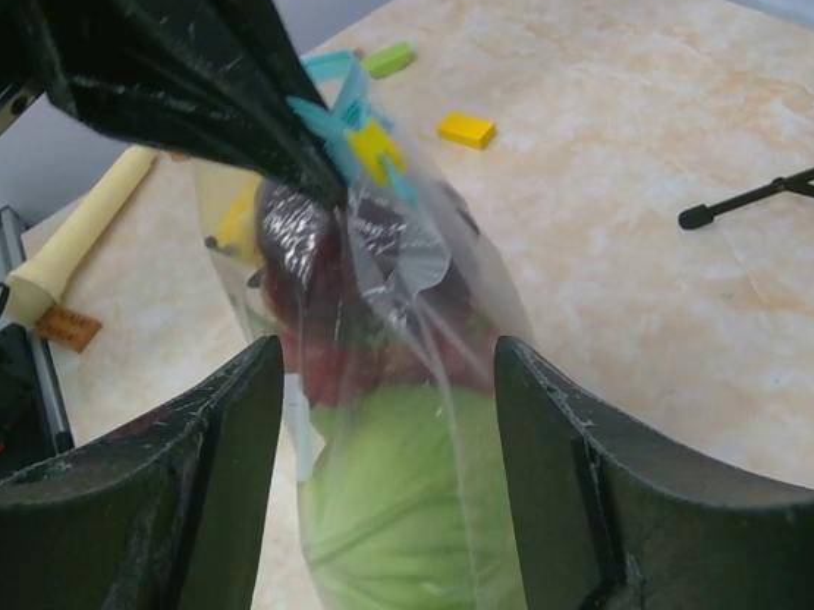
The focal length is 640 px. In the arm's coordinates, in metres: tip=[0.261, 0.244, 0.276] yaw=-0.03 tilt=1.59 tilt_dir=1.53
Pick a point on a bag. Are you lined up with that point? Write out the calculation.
Bag: pixel (368, 279)
Where the gripper would land if lowered vertically: (454, 482)
Offset right in the image ~ -0.011 m
Offset up in the image ~ 0.039 m
Image right, in the arm's axes = (cos(yaw), sin(yaw)) = (cos(-0.03), sin(-0.03)) = (1.000, -0.030)
Image up, in the arm's axes = (-sin(yaw), cos(yaw)) = (0.030, 1.000)
Move = offset right * image right + offset up * image up = -0.011 * (1.000, -0.030) + 0.039 * (0.030, 1.000) = (-0.010, 0.039) m
New position = tip + move = (0.261, 0.244) + (-0.010, 0.039) = (0.251, 0.283) m
Length of the move = sqrt((-0.010)**2 + 0.039**2) = 0.040 m
Lined up (within 0.02 m)? 0.040 >= 0.02, so no
